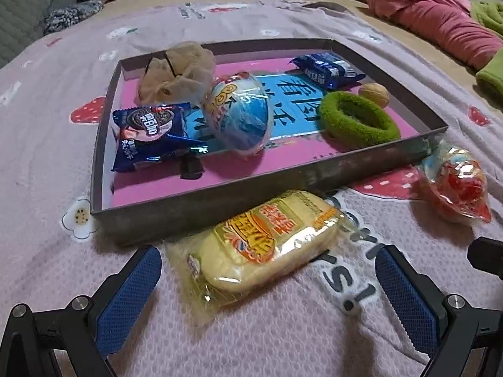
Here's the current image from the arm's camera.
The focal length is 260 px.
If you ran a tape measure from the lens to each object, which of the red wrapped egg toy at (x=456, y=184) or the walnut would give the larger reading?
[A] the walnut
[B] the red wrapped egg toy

[A]

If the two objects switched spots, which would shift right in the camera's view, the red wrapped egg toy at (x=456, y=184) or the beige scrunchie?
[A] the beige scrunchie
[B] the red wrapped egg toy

[A]

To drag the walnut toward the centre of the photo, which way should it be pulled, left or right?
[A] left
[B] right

[A]

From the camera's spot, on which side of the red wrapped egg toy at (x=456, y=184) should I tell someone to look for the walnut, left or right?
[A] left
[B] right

[A]

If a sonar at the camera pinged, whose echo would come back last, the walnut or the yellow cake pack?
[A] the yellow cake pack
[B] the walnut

[B]

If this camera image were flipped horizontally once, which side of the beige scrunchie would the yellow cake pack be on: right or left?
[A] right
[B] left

[B]

